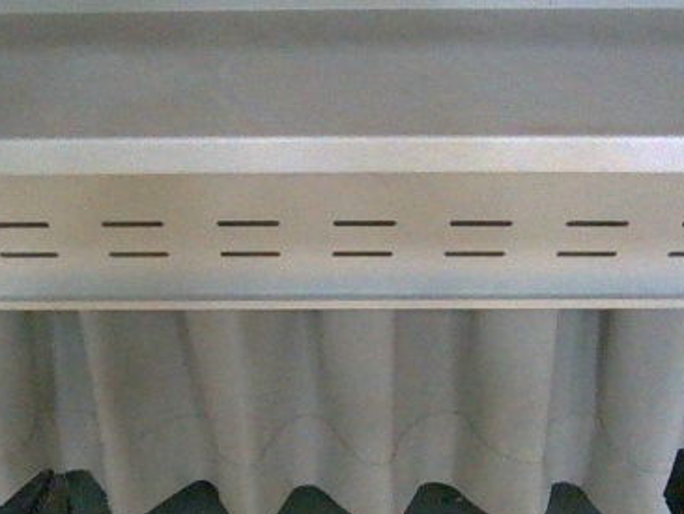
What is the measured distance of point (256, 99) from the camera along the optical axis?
0.428 metres

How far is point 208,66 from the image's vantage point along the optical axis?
0.466 meters

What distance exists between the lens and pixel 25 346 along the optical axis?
705 mm

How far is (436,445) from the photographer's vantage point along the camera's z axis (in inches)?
30.29

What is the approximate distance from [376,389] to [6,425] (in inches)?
14.72

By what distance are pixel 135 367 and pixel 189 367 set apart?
56 mm

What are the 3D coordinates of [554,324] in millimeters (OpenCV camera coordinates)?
(188, 61, 679)

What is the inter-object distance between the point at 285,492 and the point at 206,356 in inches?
6.57

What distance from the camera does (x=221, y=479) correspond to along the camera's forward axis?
73.3 cm

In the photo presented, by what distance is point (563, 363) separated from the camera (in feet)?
2.441

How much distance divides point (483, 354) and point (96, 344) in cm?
36.9

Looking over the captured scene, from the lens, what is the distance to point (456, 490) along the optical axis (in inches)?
31.40

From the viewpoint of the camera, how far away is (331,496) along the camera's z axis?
0.774 meters

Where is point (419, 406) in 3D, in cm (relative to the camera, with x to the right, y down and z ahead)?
(7.8, 15.3, 75.9)

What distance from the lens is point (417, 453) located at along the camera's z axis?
0.766m

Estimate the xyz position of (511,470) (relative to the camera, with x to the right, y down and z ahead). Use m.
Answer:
(0.166, 0.210, 0.734)

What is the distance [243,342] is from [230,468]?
0.450 feet

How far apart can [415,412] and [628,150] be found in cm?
42.8
